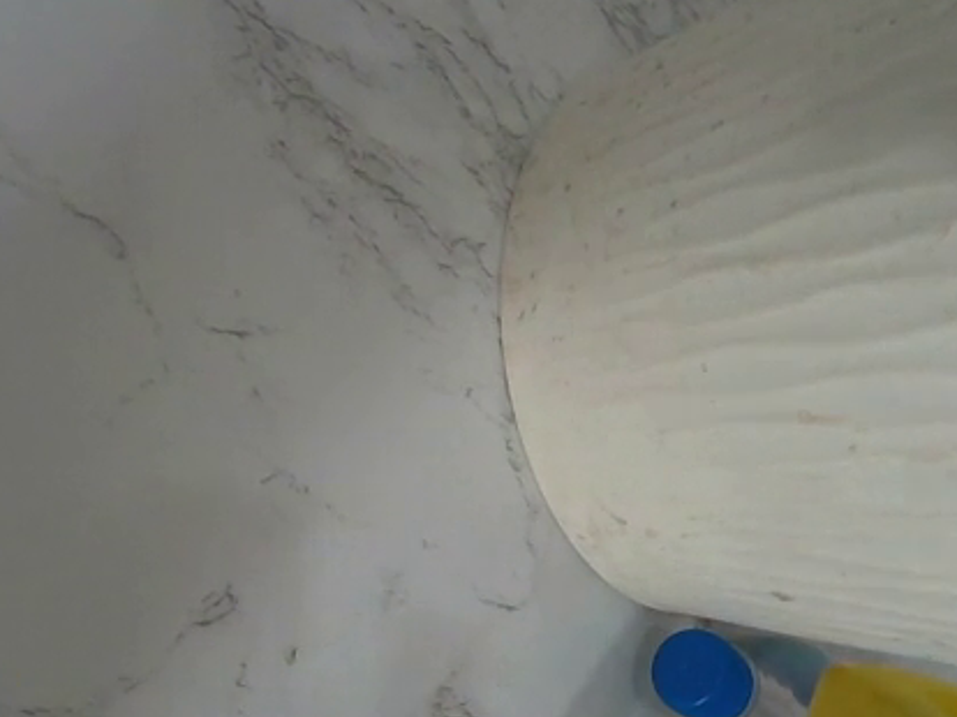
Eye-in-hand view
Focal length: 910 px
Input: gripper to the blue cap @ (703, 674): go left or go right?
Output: Right, that's it.
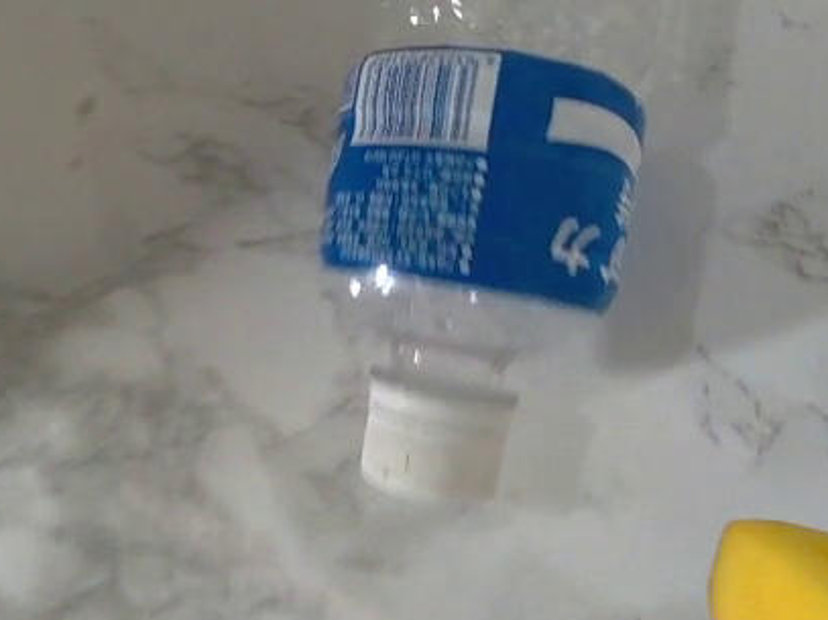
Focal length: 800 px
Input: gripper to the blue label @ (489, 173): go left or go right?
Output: Right, that's it.
